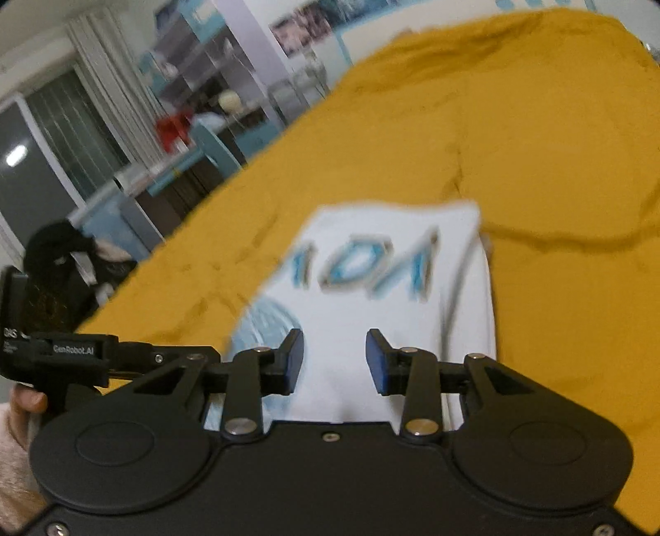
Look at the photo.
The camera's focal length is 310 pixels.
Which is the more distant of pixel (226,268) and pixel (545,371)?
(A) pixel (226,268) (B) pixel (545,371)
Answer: A
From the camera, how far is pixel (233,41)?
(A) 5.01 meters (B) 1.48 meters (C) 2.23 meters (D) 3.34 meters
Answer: B
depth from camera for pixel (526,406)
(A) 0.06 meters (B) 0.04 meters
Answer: A
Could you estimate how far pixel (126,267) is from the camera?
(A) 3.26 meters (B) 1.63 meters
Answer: B
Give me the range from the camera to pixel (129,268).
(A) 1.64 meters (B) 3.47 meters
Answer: A
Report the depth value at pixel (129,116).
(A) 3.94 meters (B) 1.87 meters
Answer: B
